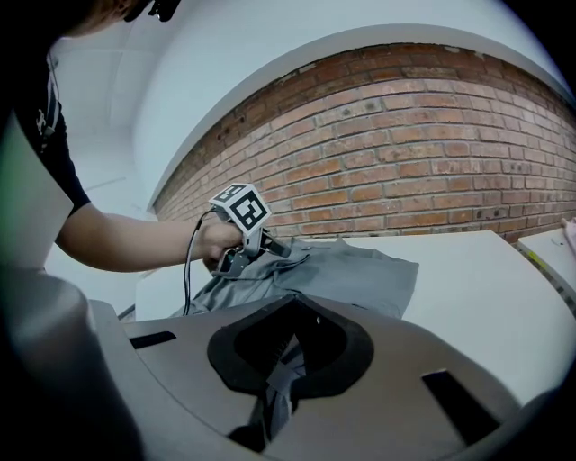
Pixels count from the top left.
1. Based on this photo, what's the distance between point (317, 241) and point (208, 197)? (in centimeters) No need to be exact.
about 81 centimeters
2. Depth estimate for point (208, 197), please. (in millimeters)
about 842 millimeters
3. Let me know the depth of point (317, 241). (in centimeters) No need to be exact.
about 50 centimeters
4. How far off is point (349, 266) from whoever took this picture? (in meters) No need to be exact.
about 0.29 meters
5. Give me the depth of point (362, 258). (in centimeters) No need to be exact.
about 31 centimeters
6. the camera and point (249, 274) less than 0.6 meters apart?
yep
